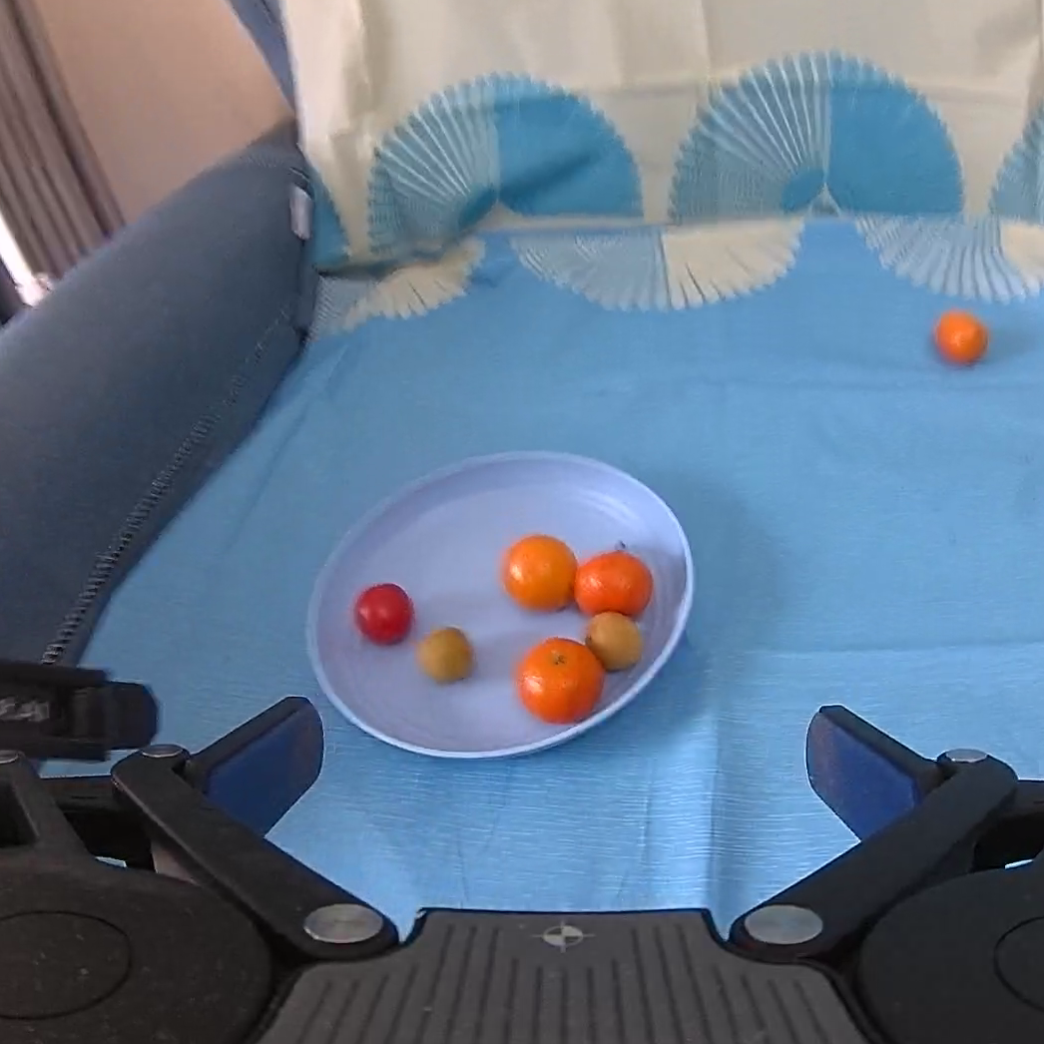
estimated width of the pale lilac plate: 7.6 inches
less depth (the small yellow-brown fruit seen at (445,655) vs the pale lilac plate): the small yellow-brown fruit
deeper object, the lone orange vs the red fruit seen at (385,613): the lone orange
